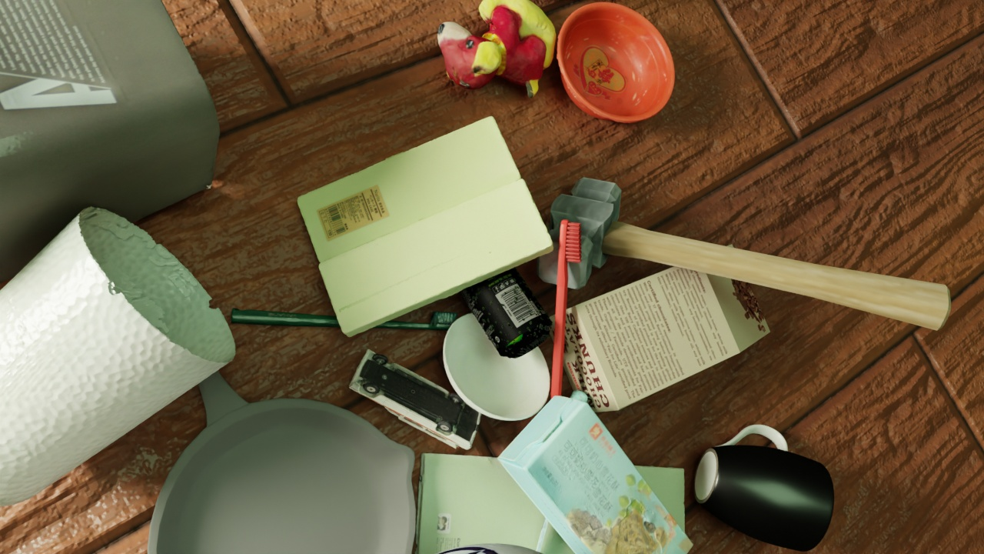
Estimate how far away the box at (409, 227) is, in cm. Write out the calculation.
Opposite edges: (318, 270), (525, 181)
Real size ≈ 18.7 cm
Size in the image = sqrt((525 - 318)^2 + (270 - 181)^2) = 225 px
Focal length ≈ 710 px
Distance from the camera = focal length * real size / size in the image = 710 * 18.7 / 225 = 59.0 cm
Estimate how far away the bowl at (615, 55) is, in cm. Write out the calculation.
Opposite edges: (615, 3), (615, 122)
Real size ≈ 12.0 cm
Size in the image = 122 - 3 = 119 px
Distance from the camera = focal length * real size / size in the image = 710 * 12.0 / 119 = 71.6 cm
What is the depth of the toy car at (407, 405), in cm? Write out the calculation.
Opposite edges: (356, 369), (476, 434)
Real size ≈ 11.3 cm
Size in the image = sqrt((476 - 356)^2 + (434 - 369)^2) = 136 px
Distance from the camera = focal length * real size / size in the image = 710 * 11.3 / 136 = 59.0 cm
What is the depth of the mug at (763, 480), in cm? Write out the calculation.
Opposite edges: (708, 448), (825, 536)
Real size ≈ 13.6 cm
Size in the image = sqrt((825 - 708)^2 + (536 - 448)^2) = 146 px
Distance from the camera = focal length * real size / size in the image = 710 * 13.6 / 146 = 66.1 cm
